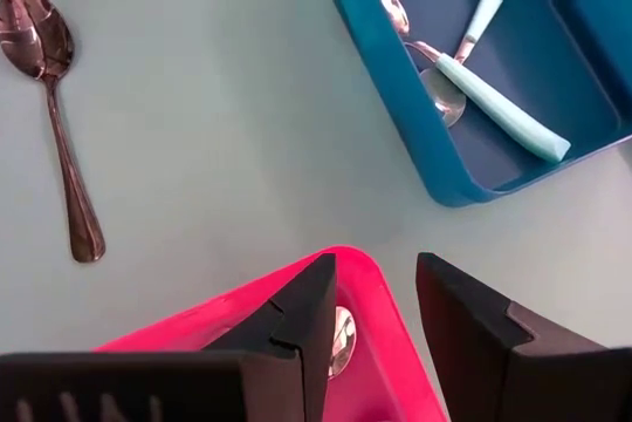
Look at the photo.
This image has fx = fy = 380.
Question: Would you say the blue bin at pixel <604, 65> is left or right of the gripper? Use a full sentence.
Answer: Horizontally, the blue bin at pixel <604, 65> is offset from the gripper to the right.

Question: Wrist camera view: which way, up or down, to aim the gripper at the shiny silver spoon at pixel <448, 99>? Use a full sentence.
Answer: To be aimed dead at the shiny silver spoon at pixel <448, 99>, I should move in my camera view up.

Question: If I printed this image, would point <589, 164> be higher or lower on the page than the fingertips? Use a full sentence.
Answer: Point <589, 164> is higher in the image.

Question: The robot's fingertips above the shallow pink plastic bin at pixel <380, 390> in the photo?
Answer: Yes.

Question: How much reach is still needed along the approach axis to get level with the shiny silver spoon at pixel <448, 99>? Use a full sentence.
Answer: The forward distance from the fingertips along the tool axis to the shiny silver spoon at pixel <448, 99> is 18.4 cm.

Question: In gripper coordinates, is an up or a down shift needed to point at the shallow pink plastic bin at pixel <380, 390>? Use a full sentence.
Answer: To aim directly at the shallow pink plastic bin at pixel <380, 390>, the end effector must shift, in its own frame, down.

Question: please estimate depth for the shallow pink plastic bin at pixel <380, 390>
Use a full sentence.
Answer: In camera coordinates, the shallow pink plastic bin at pixel <380, 390> has a depth of 22.0 cm.

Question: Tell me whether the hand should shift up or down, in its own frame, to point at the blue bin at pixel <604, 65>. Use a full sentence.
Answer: For pointing at the blue bin at pixel <604, 65>, the required vertical shift in the gripper's frame is up.

